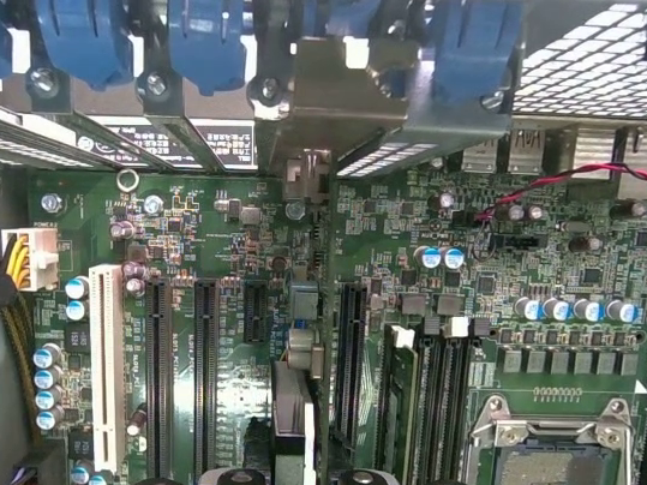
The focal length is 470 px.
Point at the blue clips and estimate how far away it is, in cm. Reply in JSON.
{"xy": [205, 41], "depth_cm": 7.2}
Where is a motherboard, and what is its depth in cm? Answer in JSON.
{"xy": [415, 216], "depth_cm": 19.7}
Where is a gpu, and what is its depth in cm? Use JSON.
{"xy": [292, 461], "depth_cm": 13.3}
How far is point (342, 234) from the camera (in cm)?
19.7
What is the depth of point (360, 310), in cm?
19.7
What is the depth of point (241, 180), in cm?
19.3
